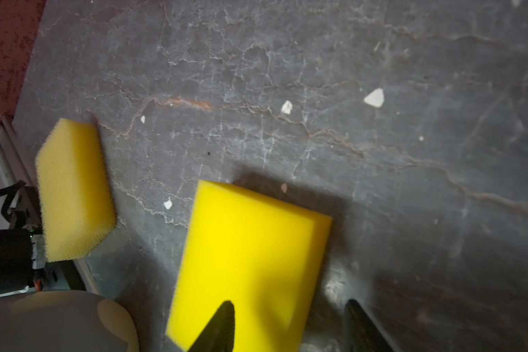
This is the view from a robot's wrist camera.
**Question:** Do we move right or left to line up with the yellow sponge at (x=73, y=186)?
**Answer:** To grasp the yellow sponge at (x=73, y=186), the jaws have to slide left.

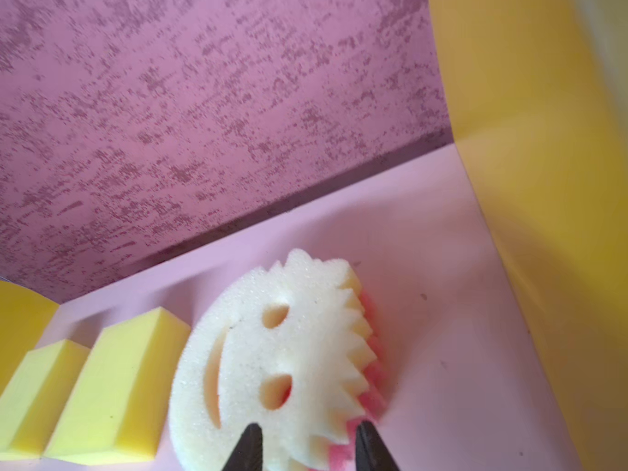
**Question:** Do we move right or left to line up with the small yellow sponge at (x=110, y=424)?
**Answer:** To grasp the small yellow sponge at (x=110, y=424), the jaws have to slide left.

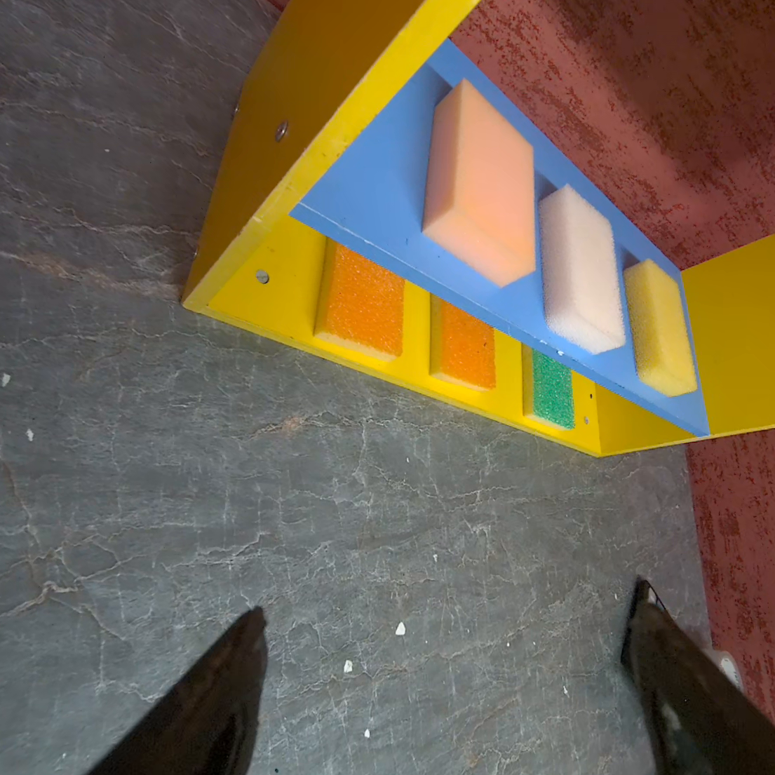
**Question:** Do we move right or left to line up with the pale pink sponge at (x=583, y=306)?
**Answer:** To grasp the pale pink sponge at (x=583, y=306), the jaws have to slide right.

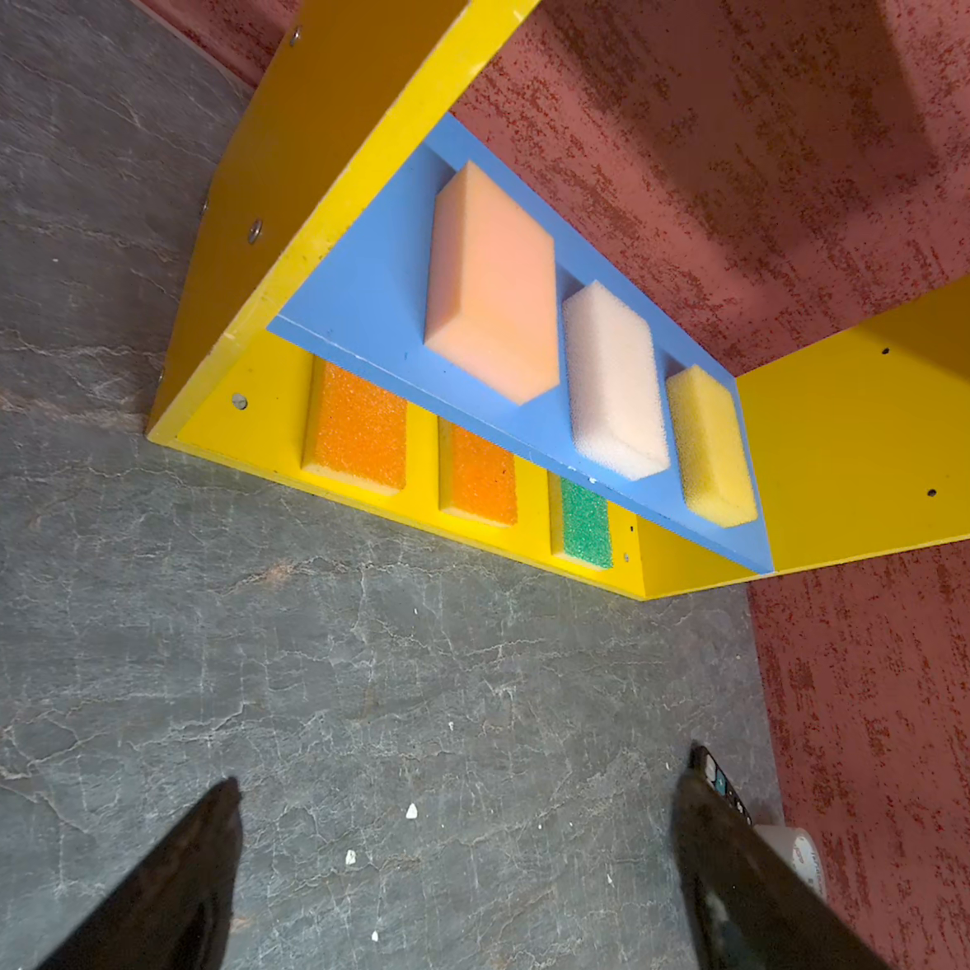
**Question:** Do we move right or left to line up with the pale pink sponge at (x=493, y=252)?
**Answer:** To grasp the pale pink sponge at (x=493, y=252), the jaws have to slide right.

